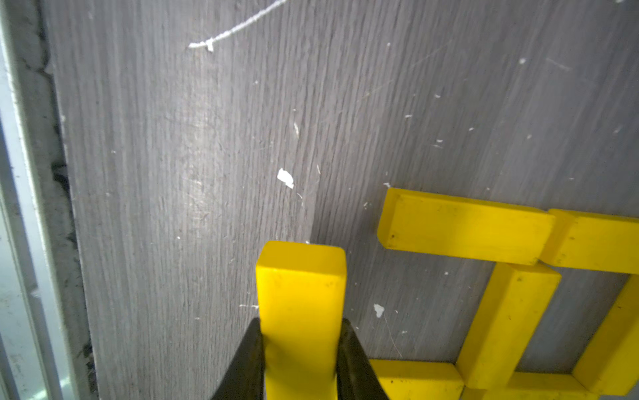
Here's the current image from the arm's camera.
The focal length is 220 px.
Q1. Width across the yellow building block @ (427, 222), please.
[1] 29 mm
[2] 6 mm
[3] 13 mm
[4] 65 mm
A1. 1

Q2. What's the span of the yellow building block @ (427, 222) along its longest direction?
[1] 89 mm
[2] 41 mm
[3] 60 mm
A2. 1

Q3. i need the depth for the yellow building block @ (427, 222)
[1] 115 mm
[2] 58 mm
[3] 439 mm
[4] 224 mm
A3. 1

